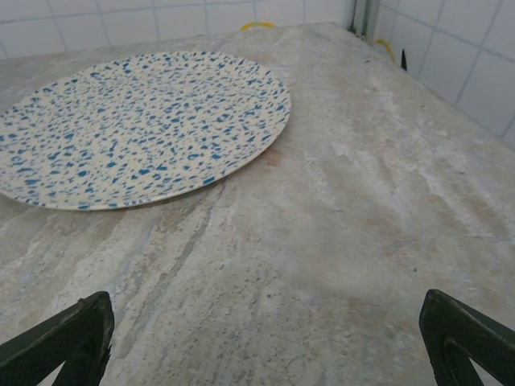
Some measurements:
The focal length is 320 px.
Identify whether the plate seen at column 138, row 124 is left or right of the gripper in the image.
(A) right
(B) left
B
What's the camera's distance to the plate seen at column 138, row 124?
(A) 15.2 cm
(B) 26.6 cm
B
